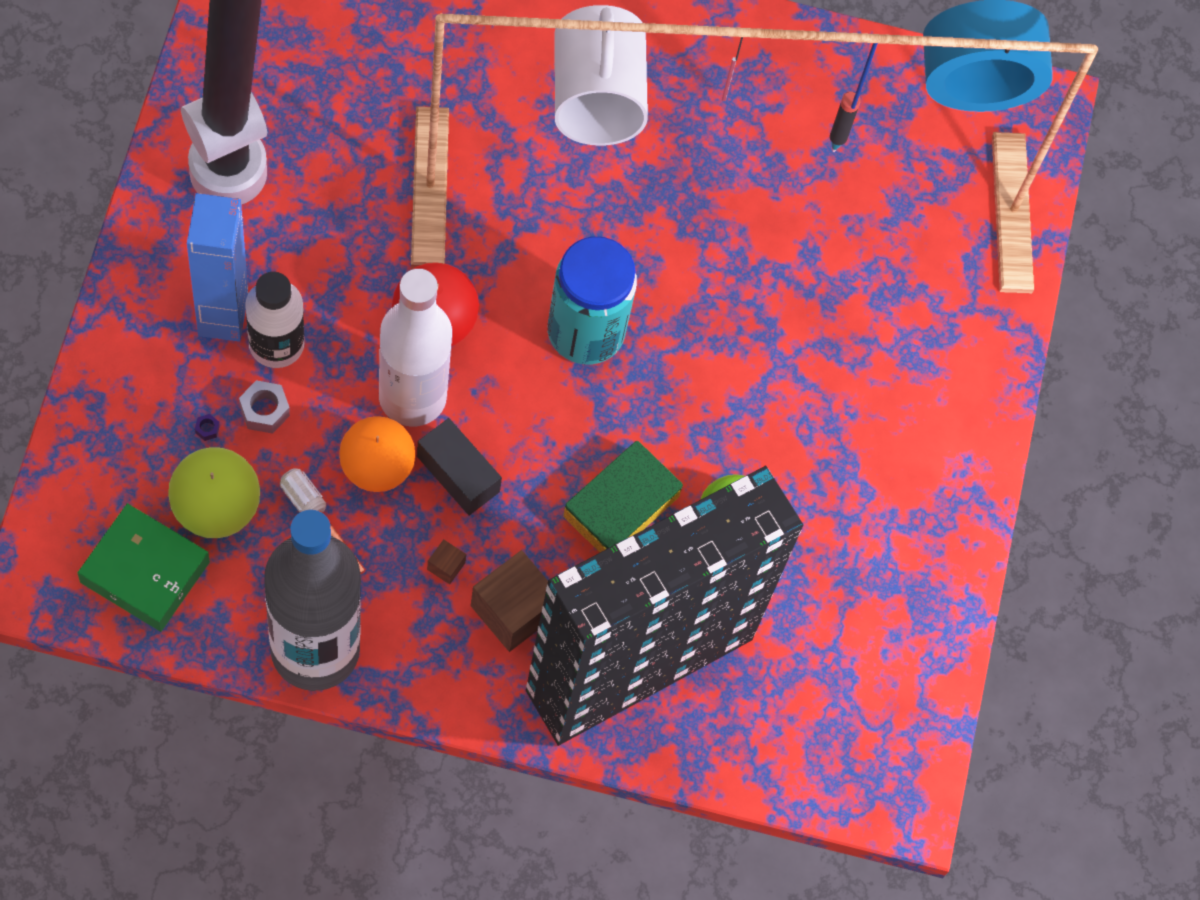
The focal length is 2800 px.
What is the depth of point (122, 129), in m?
3.505
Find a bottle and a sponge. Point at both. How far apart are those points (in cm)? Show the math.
Bottle: at (415, 353), depth ≈ 232.8 cm
Sponge: at (623, 498), depth ≈ 242.7 cm
Difference in the image plane ≈ 21.2 cm
Depth difference = 242.7 - 232.8 = 9.9 cm
Straight-line distance = √(difference in the image plane² + depth difference²) = √(21.2² + 9.9²) = 23.4 cm
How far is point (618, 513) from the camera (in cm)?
242.1
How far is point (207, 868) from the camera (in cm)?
317.6
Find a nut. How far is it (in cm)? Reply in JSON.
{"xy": [207, 420], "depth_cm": 244.6}
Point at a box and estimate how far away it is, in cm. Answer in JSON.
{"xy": [659, 604], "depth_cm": 212.1}
